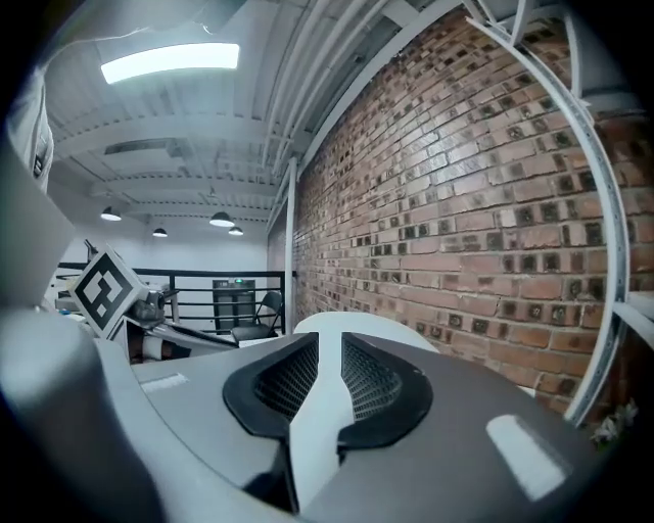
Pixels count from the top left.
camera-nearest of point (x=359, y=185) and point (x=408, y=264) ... Point (x=408, y=264).
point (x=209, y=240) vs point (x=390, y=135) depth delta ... 345.3 cm.
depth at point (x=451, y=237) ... 41.9 cm.
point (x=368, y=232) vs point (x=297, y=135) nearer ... Point (x=368, y=232).
